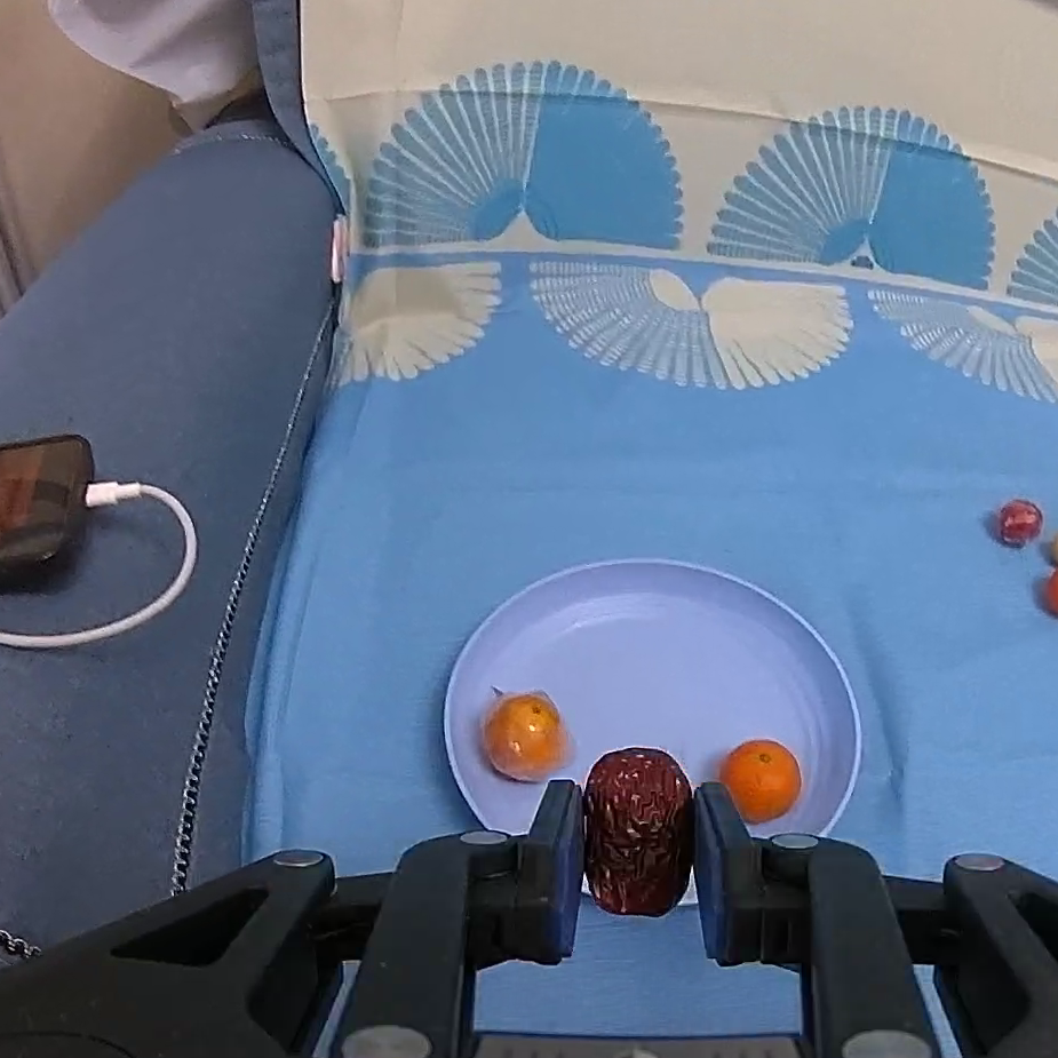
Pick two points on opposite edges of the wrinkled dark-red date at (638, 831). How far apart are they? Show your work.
Physical size ≈ 2.9 cm
Opposite edges: (638, 747), (638, 915)
Apparent size = 915 - 747 = 168 px
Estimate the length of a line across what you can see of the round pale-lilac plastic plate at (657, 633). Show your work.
Physical size ≈ 20.4 cm
Opposite edges: (445, 696), (851, 693)
Apparent size = sqrt((851 - 445)^2 + (696 - 693)^2) = 406 px
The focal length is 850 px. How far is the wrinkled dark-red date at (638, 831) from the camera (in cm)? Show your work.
Depth = focal length * physical size / apparent size = 850 * 2.9 / 168 = 14.7 cm
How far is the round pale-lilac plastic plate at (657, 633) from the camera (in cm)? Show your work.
Depth = focal length * physical size / apparent size = 850 * 20.4 / 406 = 42.7 cm
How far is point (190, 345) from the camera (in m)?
0.409
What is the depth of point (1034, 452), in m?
0.614
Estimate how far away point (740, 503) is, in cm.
55.3
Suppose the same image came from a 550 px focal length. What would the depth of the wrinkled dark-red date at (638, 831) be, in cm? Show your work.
Depth = focal length * physical size / apparent size = 550 * 2.9 / 168 = 9.5 cm
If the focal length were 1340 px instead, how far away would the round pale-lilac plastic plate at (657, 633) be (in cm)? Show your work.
Depth = focal length * physical size / apparent size = 1340 * 20.4 / 406 = 67.3 cm
